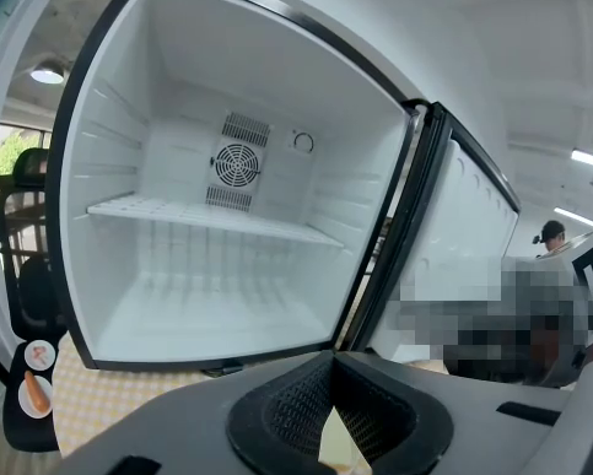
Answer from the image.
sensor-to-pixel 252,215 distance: 407 mm
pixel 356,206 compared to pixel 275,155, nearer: pixel 356,206
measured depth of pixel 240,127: 346 mm
